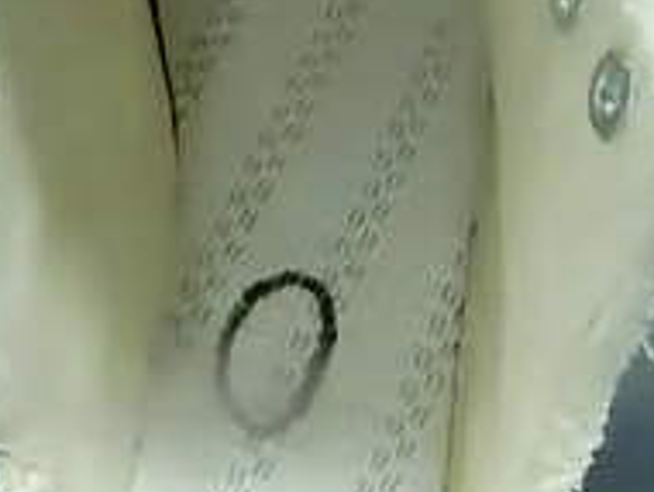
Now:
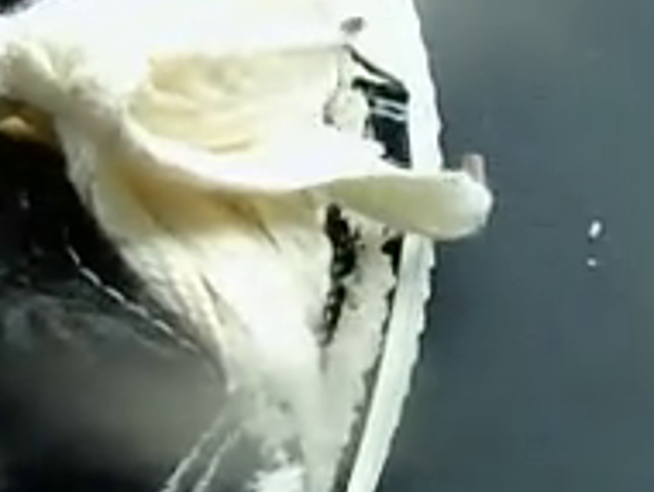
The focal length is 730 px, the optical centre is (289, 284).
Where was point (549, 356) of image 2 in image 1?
hidden
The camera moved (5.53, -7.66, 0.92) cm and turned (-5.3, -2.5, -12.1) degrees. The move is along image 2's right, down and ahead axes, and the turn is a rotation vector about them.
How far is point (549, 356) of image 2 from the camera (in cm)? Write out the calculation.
In image 1: hidden, so can't triangulate
Depth by eye ≈ 15.2 cm
